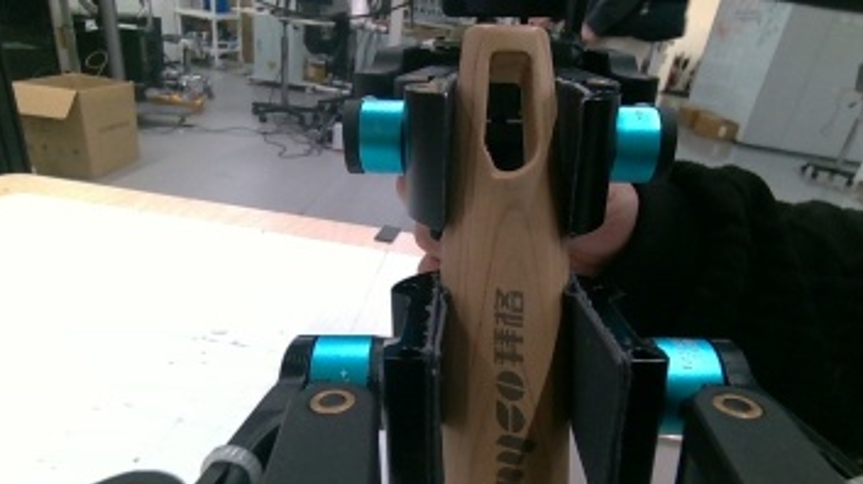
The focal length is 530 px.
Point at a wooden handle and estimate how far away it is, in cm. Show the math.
Location: (504, 260)
Opposite edges: (451, 305), (561, 305)
Size in the image = 561 − 451 = 110 px
True size ≈ 1.7 cm
Depth = focal length × true size ÷ size in the image = 530 × 1.7 ÷ 110 = 8.2 cm
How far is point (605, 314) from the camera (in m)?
0.09
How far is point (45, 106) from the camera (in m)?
2.08
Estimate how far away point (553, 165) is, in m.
0.09
